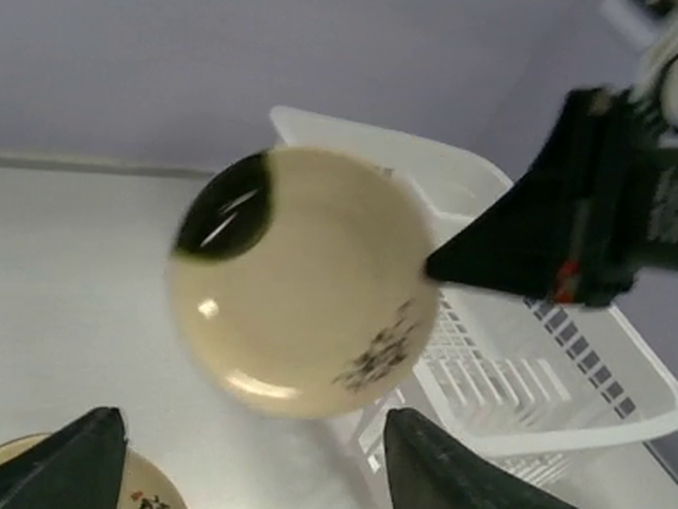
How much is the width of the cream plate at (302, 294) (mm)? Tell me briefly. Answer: Something like 145 mm.
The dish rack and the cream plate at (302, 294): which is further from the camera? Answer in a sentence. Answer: The dish rack is more distant.
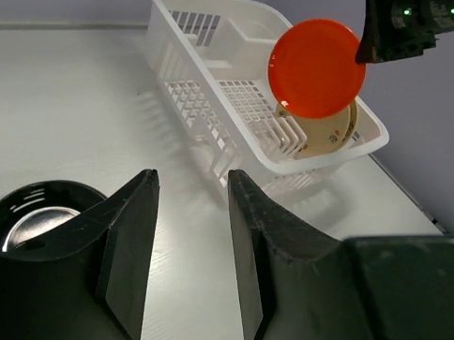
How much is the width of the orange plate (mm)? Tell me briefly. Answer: Something like 149 mm.
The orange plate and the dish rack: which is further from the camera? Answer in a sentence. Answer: The dish rack is more distant.
